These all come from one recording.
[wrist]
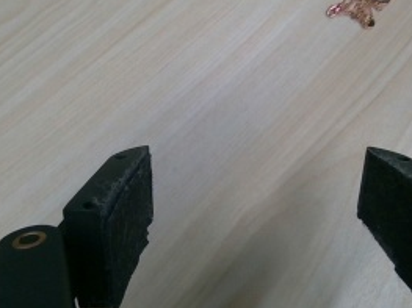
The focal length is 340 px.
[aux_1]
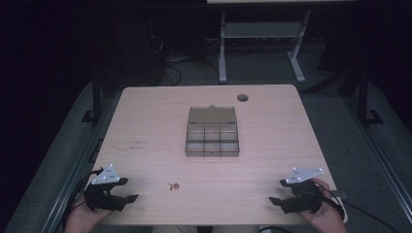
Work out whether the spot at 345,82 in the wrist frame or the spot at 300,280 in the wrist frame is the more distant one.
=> The spot at 345,82 in the wrist frame is further.
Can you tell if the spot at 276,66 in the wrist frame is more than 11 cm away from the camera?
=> yes
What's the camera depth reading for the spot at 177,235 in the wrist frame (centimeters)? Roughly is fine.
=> Looks like 13 cm.
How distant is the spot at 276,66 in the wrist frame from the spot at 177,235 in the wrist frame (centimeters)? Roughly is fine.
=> ~9 cm
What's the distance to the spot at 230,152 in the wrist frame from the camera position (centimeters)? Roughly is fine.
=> 14 cm.
